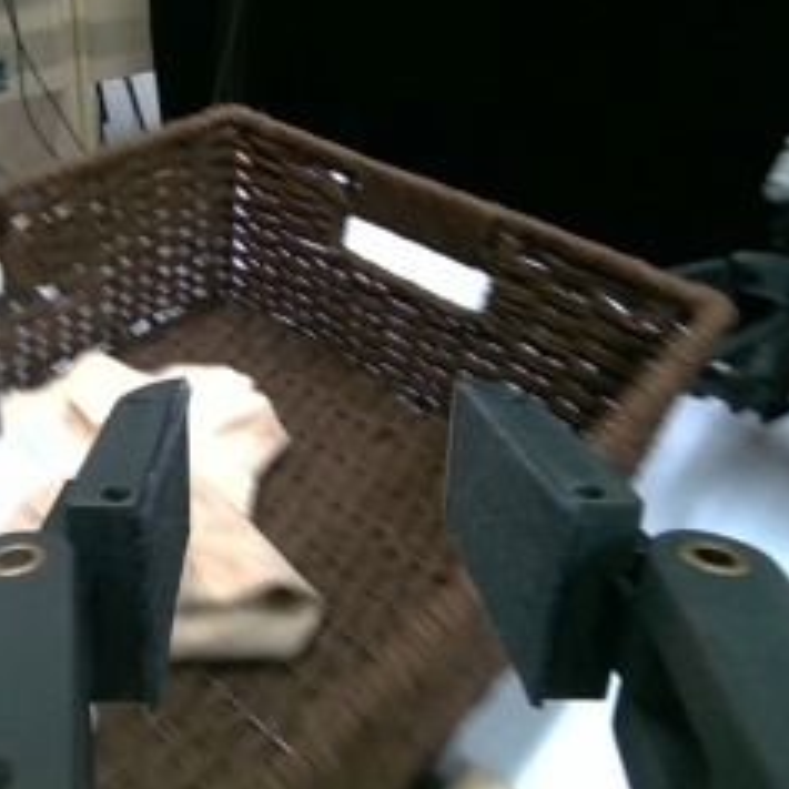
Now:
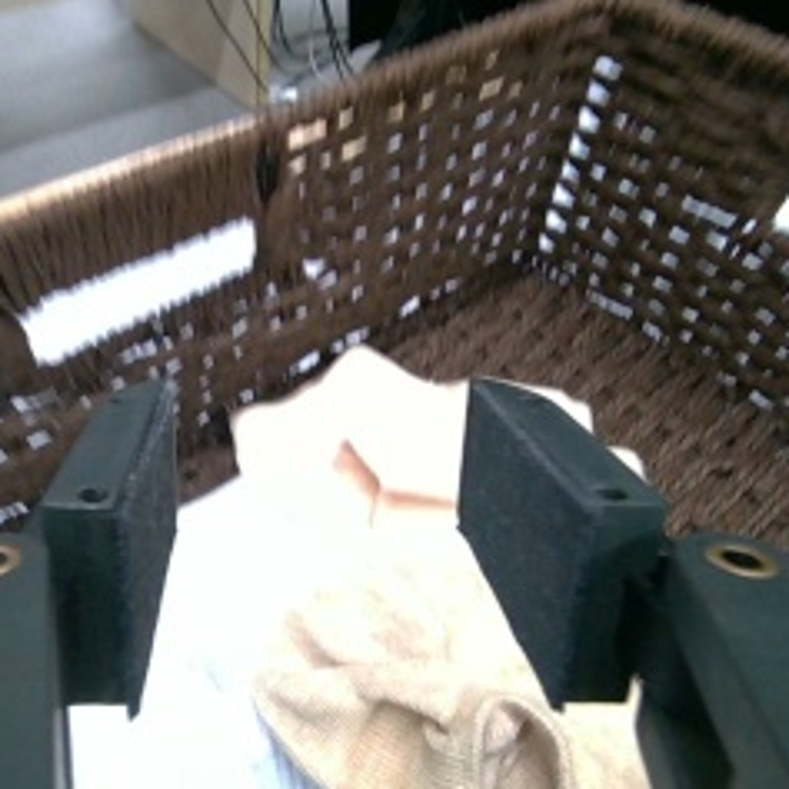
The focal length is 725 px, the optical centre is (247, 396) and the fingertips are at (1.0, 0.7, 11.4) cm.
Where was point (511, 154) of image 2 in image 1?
[190, 216]
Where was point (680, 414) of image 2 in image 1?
[321, 382]
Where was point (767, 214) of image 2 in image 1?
[337, 242]
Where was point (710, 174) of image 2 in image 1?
[307, 221]
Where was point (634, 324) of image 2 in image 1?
[297, 329]
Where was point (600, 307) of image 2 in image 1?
[278, 320]
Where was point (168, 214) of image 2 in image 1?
out of view
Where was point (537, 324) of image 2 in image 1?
[231, 333]
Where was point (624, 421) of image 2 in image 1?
[284, 388]
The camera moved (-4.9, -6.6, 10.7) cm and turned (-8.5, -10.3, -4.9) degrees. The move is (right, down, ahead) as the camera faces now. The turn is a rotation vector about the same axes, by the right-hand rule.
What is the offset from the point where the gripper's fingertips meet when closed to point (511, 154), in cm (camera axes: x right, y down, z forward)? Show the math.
Same point in image 1: (190, 216)
Lens distortion: small
With the camera's turn undone = (190, 216) rotated by (8.5, 10.3, 4.9) degrees = (343, 97)
Shift in x = 343 - 511 = -168 px
Pixels from centre = 343 - 247 = 96 px
Depth = (focal length * move right - pixels from centre * move ahead) / shift = (725 * (-4.9) - 96 * 10.7) / (-168) = (-3552.5 - 1027.2) / (-168) = -4579.7 / (-168) = 27.3 cm
Right of the camera = (x - centre x) * depth / focal length = (511 - 247) * 27.3 / 725 = 9.9 cm
Down from the camera = (y - centre y) * depth / focal length = (154 - 396) * 27.3 / 725 = -9.1 cm
Offset = (right, down, depth) - fingertips = (9.9, -9.1, 27.3) - (1.0, 0.7, 11.4) = (8.9, -9.8, 15.9) cm
Is that point where the fingertips would close? no
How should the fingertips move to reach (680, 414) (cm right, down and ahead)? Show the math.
Same point in image 1: (321, 382)
Lens distortion: small
With the camera's turn undone = (321, 382) rotated by (8.5, 10.3, 4.9) degrees = (464, 283)
Shift in x = 464 - 680 = -216 px
Pixels from centre = 464 - 247 = 217 px
Depth = (focal length * move right - pixels from centre * move ahead) / shift = (725 * (-4.9) - 217 * 10.7) / (-216) = (-3552.5 - 2321.9) / (-216) = -5874.4 / (-216) = 27.2 cm
Right of the camera ≈ 16.4 cm
Down from the camera ≈ 0.7 cm
Offset = (right, down, depth) - fingertips = (16.4, 0.7, 27.2) - (1.0, 0.7, 11.4) = (15.4, 0.0, 15.8) cm
Is that point where the fingertips would close? no
